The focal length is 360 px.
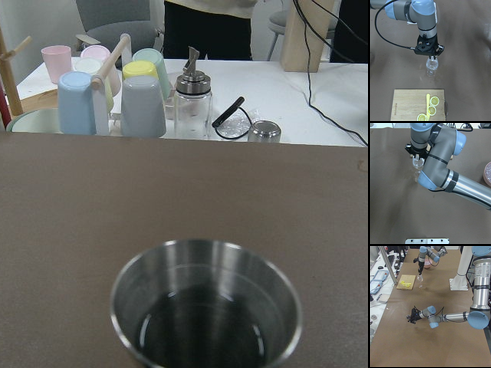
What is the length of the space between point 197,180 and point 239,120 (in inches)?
14.82

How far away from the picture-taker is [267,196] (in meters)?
0.41

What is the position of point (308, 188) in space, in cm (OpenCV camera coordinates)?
(14.4, 0.5, 42.3)

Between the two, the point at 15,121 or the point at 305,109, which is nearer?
the point at 15,121

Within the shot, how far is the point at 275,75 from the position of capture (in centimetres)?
101.4

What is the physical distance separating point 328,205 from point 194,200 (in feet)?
0.48

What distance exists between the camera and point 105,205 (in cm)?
38.9

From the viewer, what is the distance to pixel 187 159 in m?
0.47

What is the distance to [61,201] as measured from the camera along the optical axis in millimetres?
390

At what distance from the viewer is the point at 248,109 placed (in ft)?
2.74

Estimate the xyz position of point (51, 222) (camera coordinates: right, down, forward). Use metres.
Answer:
(-0.137, 0.040, 0.363)

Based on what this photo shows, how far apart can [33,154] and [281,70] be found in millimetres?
810

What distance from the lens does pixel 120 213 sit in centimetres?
37.8

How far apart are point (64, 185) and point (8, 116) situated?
33.4 centimetres

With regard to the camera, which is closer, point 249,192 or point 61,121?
point 249,192

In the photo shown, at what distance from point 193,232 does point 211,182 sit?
88 mm

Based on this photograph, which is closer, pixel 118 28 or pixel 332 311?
pixel 332 311

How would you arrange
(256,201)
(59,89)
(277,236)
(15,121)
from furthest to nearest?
(15,121) → (59,89) → (256,201) → (277,236)

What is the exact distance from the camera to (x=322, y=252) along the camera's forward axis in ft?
1.12

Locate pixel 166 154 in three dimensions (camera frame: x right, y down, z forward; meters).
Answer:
(-0.024, -0.039, 0.474)

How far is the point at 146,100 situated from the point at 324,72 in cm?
71.9

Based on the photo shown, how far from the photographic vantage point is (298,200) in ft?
1.33

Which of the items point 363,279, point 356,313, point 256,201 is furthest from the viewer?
point 256,201
